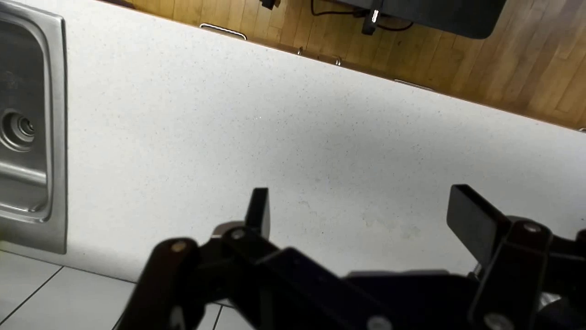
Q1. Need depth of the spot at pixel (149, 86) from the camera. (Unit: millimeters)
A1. 657 millimeters

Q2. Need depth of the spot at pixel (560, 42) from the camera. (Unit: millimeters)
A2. 1365 millimeters

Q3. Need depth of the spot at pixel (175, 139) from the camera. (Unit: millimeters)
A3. 692 millimeters

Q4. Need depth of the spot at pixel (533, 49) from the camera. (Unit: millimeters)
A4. 1380 millimeters

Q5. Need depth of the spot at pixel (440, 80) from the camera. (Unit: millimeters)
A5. 1447 millimeters

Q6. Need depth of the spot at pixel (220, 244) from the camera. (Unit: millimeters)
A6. 116 millimeters

